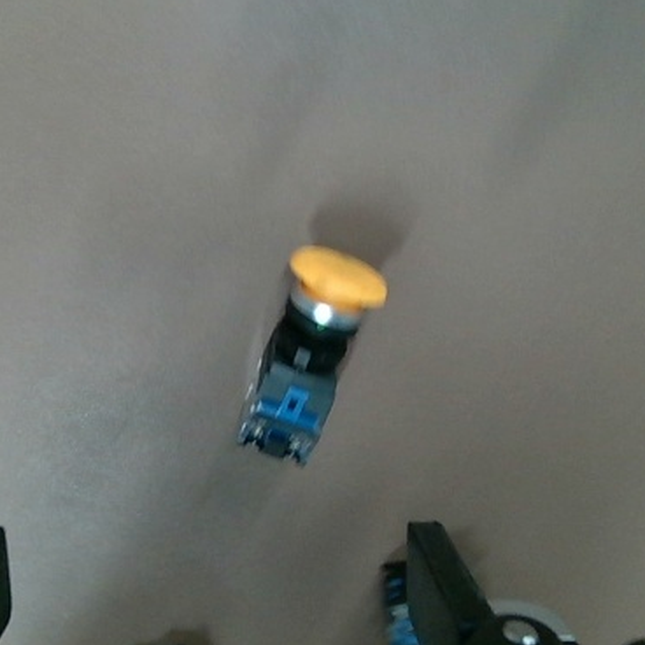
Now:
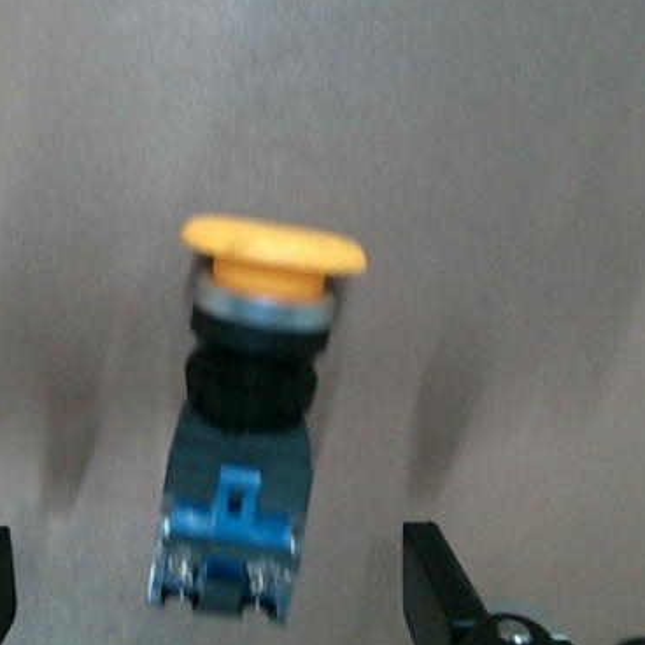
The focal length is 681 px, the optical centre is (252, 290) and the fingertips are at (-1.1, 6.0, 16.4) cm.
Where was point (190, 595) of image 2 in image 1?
[258, 442]
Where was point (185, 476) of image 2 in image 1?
[270, 387]
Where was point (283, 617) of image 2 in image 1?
[303, 464]
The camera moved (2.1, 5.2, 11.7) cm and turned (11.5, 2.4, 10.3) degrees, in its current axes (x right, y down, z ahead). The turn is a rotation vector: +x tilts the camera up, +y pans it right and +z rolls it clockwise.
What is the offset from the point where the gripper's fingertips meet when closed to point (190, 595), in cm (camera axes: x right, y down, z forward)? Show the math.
Same point in image 1: (258, 442)
Lens distortion: small
Corrected for the turn = (258, 442) rotated by (-11.5, -2.4, -10.3) degrees = (271, 592)
Shift in x = 271 - 190 = 81 px
Pixels from centre = 271 - 252 = 19 px
Depth = (focal length * move right - pixels from centre * move ahead) / shift = (681 * 2.1 - 19 * 11.7) / 81 = (1430.1 - 222.3) / 81 = 1207.8 / 81 = 14.9 cm
Right of the camera = (x - centre x) * depth / focal length = (190 - 252) * 14.9 / 681 = -1.4 cm
Down from the camera = (y - centre y) * depth / focal length = (595 - 290) * 14.9 / 681 = 6.7 cm
Offset = (right, down, depth) - fingertips = (-1.4, 6.7, 14.9) - (-1.1, 6.0, 16.4) = (-0.3, 0.7, -1.5) cm
If I closed now, would that point be between the fingertips? yes
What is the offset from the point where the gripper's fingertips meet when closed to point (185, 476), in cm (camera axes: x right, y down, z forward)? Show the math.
Same point in image 1: (270, 387)
Lens distortion: small
Corrected for the turn = (270, 387) rotated by (-11.5, -2.4, -10.3) degrees = (272, 529)
Shift in x = 272 - 185 = 87 px
Pixels from centre = 272 - 252 = 20 px
Depth = (focal length * move right - pixels from centre * move ahead) / shift = (681 * 2.1 - 20 * 11.7) / 87 = (1430.1 - 234) / 87 = 1196.1 / 87 = 13.7 cm
Right of the camera = (x - centre x) * depth / focal length = (185 - 252) * 13.7 / 681 = -1.3 cm
Down from the camera = (y - centre y) * depth / focal length = (476 - 290) * 13.7 / 681 = 3.7 cm
Offset = (right, down, depth) - fingertips = (-1.3, 3.7, 13.7) - (-1.1, 6.0, 16.4) = (-0.2, -2.3, -2.7) cm
If I closed now, would that point be between the fingertips? no
